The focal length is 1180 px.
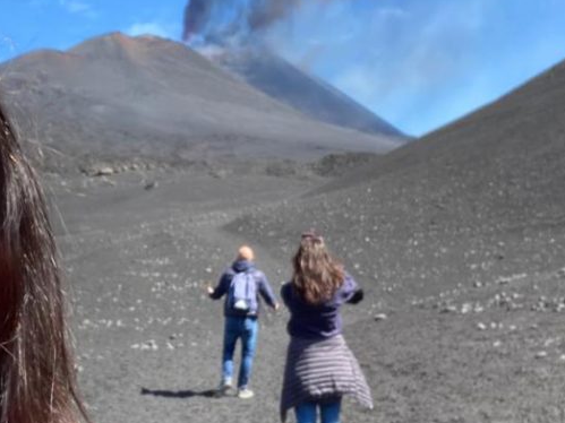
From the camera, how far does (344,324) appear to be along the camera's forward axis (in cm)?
1998

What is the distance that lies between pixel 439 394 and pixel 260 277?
7.34ft

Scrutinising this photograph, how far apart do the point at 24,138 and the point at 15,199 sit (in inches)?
6.9

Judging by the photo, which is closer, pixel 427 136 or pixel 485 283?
pixel 485 283

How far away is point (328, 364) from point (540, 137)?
31.4 metres

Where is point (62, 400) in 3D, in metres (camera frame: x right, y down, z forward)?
(-0.39, 0.34, 2.08)

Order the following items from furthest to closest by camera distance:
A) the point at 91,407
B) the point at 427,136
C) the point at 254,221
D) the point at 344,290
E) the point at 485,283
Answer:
1. the point at 427,136
2. the point at 254,221
3. the point at 485,283
4. the point at 91,407
5. the point at 344,290

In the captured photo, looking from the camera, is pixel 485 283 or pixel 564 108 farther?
pixel 564 108

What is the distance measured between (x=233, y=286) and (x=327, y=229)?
848 inches

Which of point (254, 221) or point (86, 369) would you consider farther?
point (254, 221)

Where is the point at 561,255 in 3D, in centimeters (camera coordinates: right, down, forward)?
(590, 92, 2542)

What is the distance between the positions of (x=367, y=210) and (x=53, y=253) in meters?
33.7

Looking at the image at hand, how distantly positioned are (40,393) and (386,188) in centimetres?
3715

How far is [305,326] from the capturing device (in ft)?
27.3

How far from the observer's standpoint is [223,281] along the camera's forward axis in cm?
1263

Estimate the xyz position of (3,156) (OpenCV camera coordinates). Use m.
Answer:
(-0.44, -0.09, 1.82)

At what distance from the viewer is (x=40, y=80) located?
10.6 feet

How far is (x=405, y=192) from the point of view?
3727 centimetres

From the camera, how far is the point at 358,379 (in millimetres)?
8316

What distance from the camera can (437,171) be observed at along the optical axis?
3909cm

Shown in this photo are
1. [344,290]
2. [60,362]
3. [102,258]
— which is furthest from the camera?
[102,258]

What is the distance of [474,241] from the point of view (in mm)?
29304

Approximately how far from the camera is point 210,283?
27198mm
